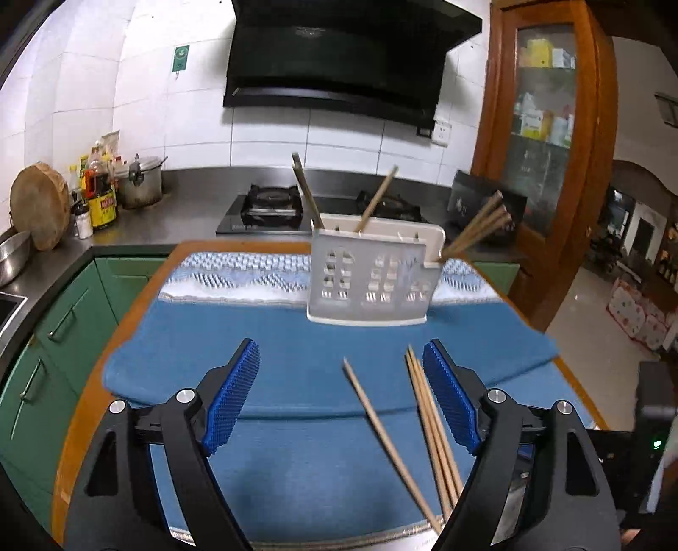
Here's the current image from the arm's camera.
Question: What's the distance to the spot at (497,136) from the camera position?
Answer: Approx. 99.0 centimetres

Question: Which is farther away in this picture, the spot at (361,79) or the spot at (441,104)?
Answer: The spot at (441,104)

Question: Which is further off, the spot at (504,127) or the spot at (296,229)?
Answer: The spot at (504,127)

